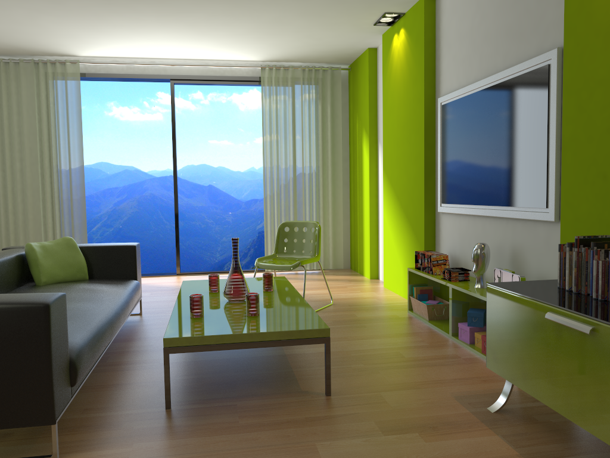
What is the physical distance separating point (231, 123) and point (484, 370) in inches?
418

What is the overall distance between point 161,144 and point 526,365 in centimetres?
1138

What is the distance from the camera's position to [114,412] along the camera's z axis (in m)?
2.49

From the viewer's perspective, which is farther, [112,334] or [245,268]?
[245,268]

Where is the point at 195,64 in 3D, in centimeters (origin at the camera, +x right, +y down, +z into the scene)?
(-133, -198, 637)

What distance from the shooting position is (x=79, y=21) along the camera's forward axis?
16.1 ft

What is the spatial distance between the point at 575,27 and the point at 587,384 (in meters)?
1.74

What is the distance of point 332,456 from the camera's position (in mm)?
2050

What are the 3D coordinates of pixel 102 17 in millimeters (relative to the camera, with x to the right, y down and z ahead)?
(-1838, -1919, 4802)

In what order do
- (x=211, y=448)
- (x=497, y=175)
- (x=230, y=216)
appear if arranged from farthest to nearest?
(x=230, y=216), (x=497, y=175), (x=211, y=448)

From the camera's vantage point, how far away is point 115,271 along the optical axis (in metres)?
4.26

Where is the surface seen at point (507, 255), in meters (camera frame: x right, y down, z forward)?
(1.32, 0.17, 3.44)

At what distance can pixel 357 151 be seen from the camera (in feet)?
21.5

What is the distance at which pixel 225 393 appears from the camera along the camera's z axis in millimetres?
2716

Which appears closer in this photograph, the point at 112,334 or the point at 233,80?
the point at 112,334

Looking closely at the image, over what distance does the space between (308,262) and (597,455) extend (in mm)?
2811

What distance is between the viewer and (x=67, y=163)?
20.4 ft

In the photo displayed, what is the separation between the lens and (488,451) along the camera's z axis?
2.07 meters

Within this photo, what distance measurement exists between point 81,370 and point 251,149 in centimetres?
1074

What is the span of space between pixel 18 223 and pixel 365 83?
14.3 feet

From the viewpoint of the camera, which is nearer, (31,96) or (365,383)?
(365,383)

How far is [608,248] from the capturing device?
2.15 m

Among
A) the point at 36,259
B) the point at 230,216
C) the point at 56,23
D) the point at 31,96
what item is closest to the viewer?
the point at 36,259
